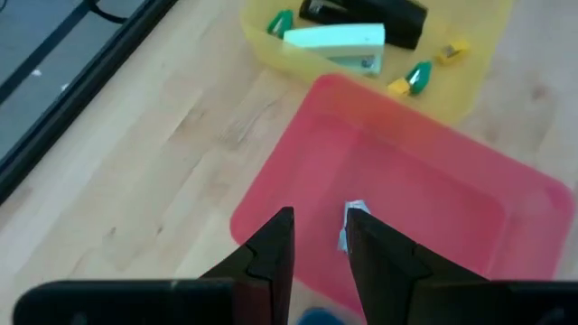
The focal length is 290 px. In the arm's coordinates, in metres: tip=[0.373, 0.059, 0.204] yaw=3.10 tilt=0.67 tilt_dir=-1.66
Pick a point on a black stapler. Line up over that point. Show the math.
Black stapler: at (402, 13)
Spot straight below the gripper: (295, 246)
Error right in the picture ≈ 0.120 m
Error up in the picture ≈ 0.249 m
Picture right, in the arm's axes = (cos(yaw), sin(yaw)) = (cos(3.10), sin(3.10)) = (-0.999, 0.042)
Picture up, in the arm's axes = (-sin(yaw), cos(yaw)) = (-0.042, -0.999)
Move = error right × picture right + error up × picture up = 0.120 × (-0.999, 0.042) + 0.249 × (-0.042, -0.999) = (-0.130, -0.244) m
New position = tip + move = (0.373, 0.059) + (-0.130, -0.244) = (0.243, -0.185) m
Length of the move = √((-0.130)² + (-0.244)²) = 0.276 m
Lined up to begin with (within 0.02 m)? 0.276 ≥ 0.02, so no
